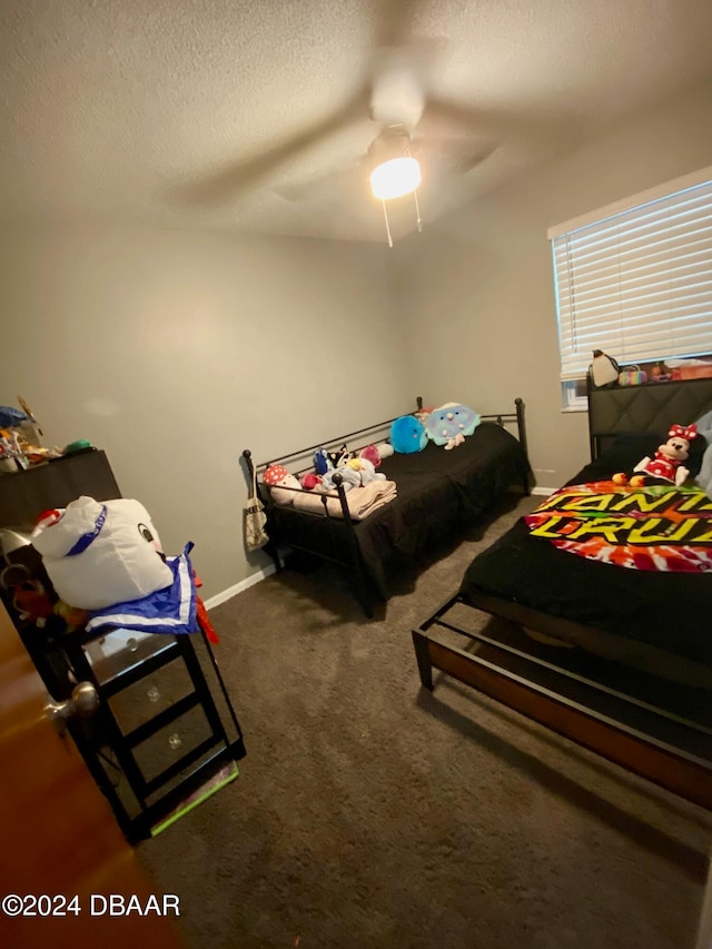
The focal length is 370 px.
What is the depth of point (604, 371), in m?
2.56
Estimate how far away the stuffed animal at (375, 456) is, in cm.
320.7
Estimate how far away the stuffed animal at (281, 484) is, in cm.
268.9
